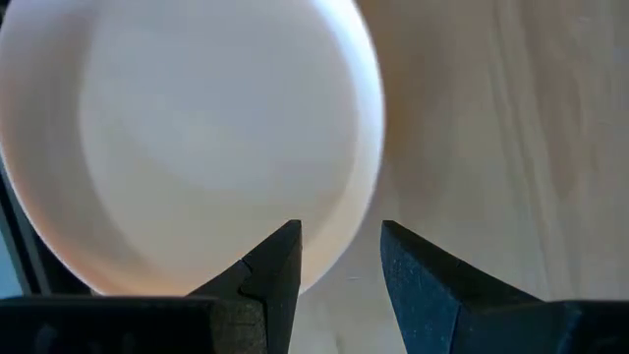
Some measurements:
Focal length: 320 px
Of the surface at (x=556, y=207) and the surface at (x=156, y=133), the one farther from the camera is the surface at (x=156, y=133).
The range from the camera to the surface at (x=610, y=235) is 13.3 cm.
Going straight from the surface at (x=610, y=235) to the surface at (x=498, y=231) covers 4.4 cm.
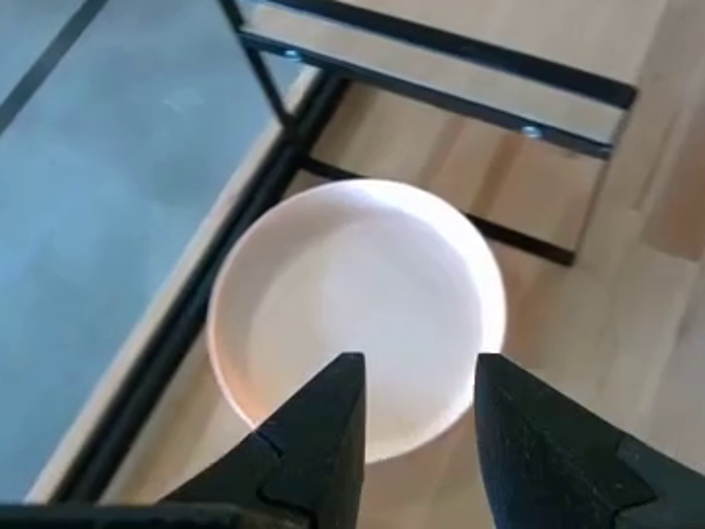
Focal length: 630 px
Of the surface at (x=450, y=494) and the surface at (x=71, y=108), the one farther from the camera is the surface at (x=71, y=108).
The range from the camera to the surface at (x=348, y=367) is 9.8 cm.
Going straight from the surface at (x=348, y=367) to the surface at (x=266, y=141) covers 40.1 cm.
